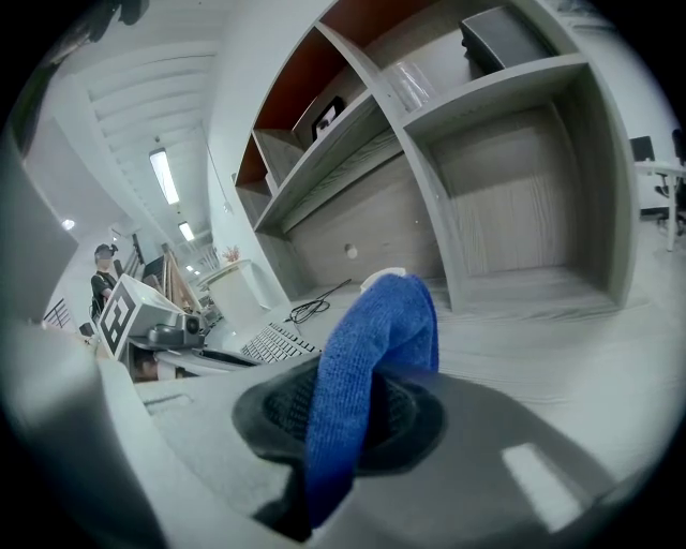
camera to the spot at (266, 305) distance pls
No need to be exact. 82 inches
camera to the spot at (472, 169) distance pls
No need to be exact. 8 inches
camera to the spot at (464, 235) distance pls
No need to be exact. 11 inches
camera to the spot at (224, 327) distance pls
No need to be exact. 109 inches
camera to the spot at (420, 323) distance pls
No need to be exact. 3 inches
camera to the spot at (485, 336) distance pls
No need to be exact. 6 inches
